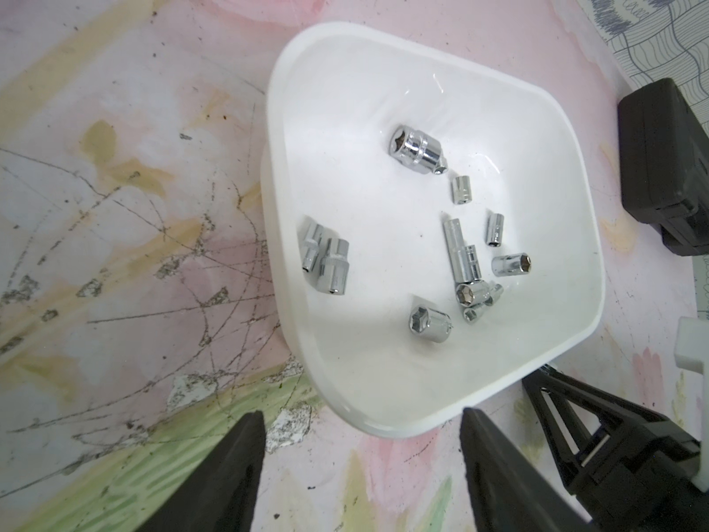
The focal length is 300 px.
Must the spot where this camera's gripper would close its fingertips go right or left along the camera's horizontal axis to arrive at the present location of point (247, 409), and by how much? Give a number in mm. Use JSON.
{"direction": "left", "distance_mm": 56}

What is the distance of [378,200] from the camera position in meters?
0.201

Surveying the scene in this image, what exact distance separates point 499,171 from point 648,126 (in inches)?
13.25

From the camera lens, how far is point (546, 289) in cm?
25.1

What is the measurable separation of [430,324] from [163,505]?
16.2cm

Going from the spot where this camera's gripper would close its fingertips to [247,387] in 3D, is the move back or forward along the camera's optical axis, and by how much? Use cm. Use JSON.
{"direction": "forward", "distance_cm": 5.8}

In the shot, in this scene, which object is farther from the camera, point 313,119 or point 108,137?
point 313,119

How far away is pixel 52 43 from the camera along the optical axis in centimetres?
13.3

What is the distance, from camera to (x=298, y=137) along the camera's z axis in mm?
179

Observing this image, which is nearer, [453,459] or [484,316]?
[453,459]

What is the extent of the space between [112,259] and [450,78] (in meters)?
0.196

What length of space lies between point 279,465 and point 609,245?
0.445 metres

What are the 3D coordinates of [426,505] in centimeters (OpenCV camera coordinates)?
(4.8, 14.7, 19.7)

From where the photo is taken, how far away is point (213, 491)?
0.220ft

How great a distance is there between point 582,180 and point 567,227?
0.117ft

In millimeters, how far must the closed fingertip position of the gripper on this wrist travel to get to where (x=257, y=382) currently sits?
81

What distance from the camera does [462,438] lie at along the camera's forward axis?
9.7 cm

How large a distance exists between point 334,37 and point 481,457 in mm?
154

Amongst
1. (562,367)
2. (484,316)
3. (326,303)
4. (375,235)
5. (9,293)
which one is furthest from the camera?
(562,367)

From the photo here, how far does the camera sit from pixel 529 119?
224mm

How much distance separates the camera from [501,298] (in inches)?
9.83

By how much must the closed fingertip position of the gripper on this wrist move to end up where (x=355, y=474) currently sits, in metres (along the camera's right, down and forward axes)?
(-0.002, 0.065, 0.080)

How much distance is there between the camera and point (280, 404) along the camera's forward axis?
0.161 meters

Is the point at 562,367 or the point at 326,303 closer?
the point at 326,303

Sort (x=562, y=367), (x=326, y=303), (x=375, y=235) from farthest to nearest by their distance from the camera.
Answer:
(x=562, y=367), (x=375, y=235), (x=326, y=303)

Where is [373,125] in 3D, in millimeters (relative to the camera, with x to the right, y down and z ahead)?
(13, -89, 199)

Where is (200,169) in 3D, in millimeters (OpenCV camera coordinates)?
(-79, -47, 155)
